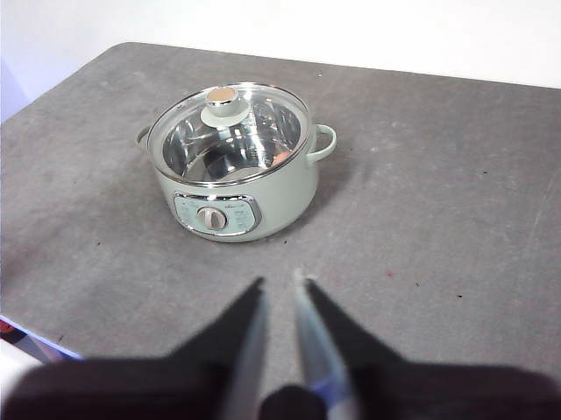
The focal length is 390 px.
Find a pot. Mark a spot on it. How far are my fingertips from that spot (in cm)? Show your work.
Where the fingertips would meet: at (287, 284), depth ~ 13.4 cm
Pot: at (235, 179), depth ~ 50.5 cm
Forward = object depth - fingertip depth = 50.5 - 13.4 = 37.1 cm
Right of the fingertips ~ -6.7 cm
Down from the fingertips ~ -6.3 cm
Distance = sqrt(forward**2 + right**2 + down**2) = sqrt(37.1**2 + (-6.7)**2 + (-6.3)**2) = 38.2 cm
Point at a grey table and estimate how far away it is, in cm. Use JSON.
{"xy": [422, 210], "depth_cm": 60.8}
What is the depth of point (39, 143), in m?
0.84
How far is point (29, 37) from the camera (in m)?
1.32
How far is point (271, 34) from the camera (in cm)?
97.0
